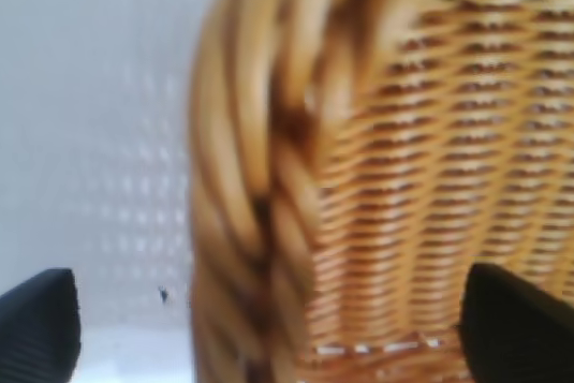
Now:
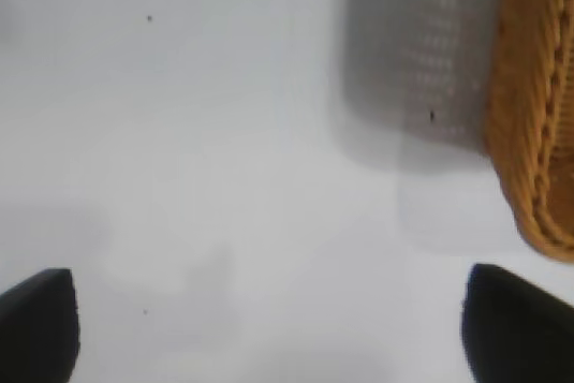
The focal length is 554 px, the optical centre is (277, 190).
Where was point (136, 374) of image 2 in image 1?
out of view
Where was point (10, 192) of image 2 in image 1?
out of view
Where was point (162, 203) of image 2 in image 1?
out of view
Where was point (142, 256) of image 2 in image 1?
out of view
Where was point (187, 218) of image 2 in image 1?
out of view
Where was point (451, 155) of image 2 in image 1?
out of view
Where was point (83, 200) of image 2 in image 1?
out of view
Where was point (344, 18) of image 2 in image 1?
out of view
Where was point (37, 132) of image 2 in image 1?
out of view
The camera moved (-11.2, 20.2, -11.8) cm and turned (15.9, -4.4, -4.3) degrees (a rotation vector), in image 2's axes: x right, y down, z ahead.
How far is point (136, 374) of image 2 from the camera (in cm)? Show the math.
In image 1: out of view, so can't triangulate
Depth by eye ≈ 28.7 cm
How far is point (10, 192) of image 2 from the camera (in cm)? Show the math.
In image 1: out of view, so can't triangulate
Depth by eye ≈ 25.6 cm
